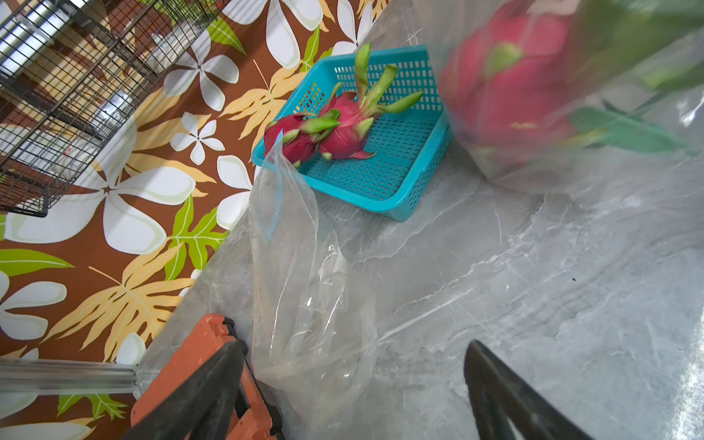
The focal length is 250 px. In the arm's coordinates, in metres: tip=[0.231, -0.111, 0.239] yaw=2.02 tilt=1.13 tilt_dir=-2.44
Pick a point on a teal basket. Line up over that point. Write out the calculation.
Teal basket: at (381, 171)
Where the gripper would land: (451, 383)
Error right in the picture ≈ -0.051 m
Error up in the picture ≈ 0.303 m
Picture right, in the arm's axes = (cos(yaw), sin(yaw)) = (cos(2.02), sin(2.02)) = (-0.434, 0.901)
Picture up, in the arm's axes = (-sin(yaw), cos(yaw)) = (-0.901, -0.434)
Move = error right × picture right + error up × picture up = -0.051 × (-0.434, 0.901) + 0.303 × (-0.901, -0.434) = (-0.251, -0.177) m
Goal = tip + move = (0.231, -0.111) + (-0.251, -0.177) = (-0.020, -0.288) m
Distance to move = √((-0.251)² + (-0.177)²) = 0.307 m
Lined up before the move (within 0.02 m)? 0.307 ≥ 0.02, so no
